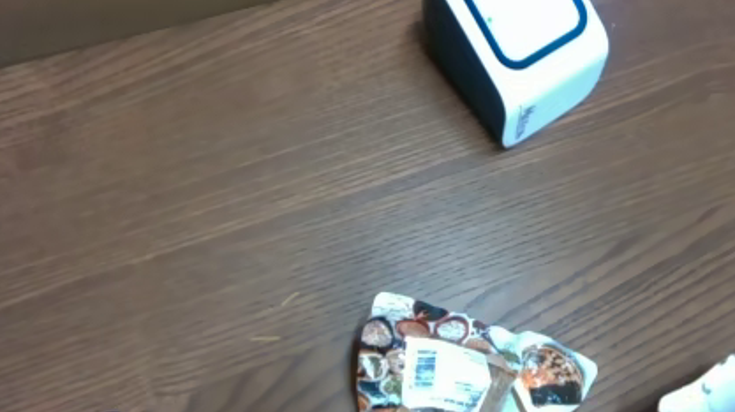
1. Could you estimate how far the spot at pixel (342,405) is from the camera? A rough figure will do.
14 inches
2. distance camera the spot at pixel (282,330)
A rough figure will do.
14 inches
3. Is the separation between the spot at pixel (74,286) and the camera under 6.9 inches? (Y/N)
N
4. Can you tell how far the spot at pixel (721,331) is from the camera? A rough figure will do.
14 inches
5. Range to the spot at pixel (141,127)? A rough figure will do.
16 inches
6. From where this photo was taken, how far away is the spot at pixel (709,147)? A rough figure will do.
16 inches
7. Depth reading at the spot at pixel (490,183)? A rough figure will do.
15 inches
